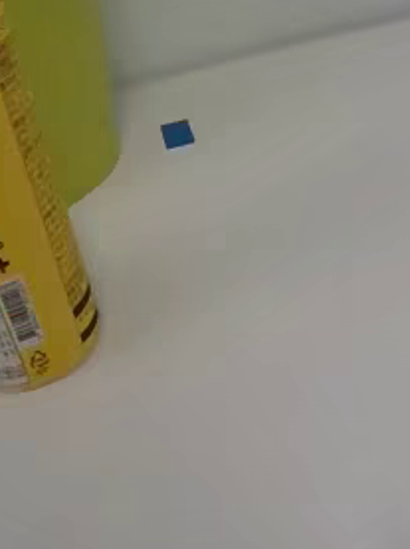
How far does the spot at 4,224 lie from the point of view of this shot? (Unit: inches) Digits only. 11.0
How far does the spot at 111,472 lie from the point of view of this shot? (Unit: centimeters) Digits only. 28.1
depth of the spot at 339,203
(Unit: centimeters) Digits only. 40.2
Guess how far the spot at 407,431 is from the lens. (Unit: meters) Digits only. 0.274
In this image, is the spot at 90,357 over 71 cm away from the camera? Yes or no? No
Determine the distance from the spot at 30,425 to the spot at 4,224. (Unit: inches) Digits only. 3.3
